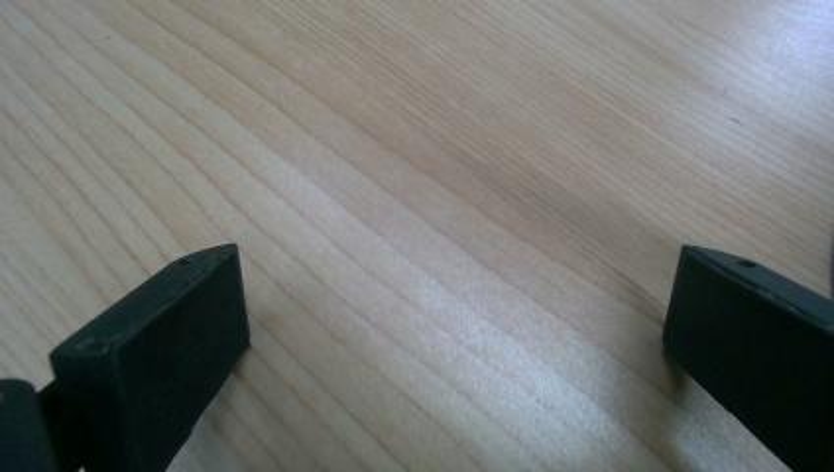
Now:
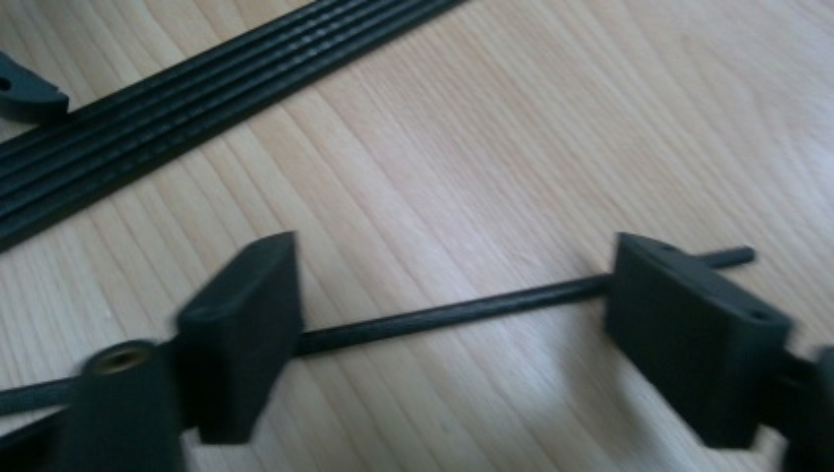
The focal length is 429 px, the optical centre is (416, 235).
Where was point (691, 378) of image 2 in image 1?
on the gripper
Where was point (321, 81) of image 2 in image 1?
out of view
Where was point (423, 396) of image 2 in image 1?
[96, 28]
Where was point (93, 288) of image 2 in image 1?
out of view
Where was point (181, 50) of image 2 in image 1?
out of view
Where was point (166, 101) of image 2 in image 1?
out of view
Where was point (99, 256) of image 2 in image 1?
out of view
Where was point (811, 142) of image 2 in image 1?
out of view
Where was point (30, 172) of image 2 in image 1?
out of view
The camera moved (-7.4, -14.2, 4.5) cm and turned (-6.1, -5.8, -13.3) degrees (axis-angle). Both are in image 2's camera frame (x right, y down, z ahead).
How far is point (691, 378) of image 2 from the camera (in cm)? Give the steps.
In image 1: it moves with the camera, so can't triangulate
Depth ~ 6.7 cm
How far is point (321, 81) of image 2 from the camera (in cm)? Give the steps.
In image 1: out of view, so can't triangulate
Depth ~ 12.7 cm
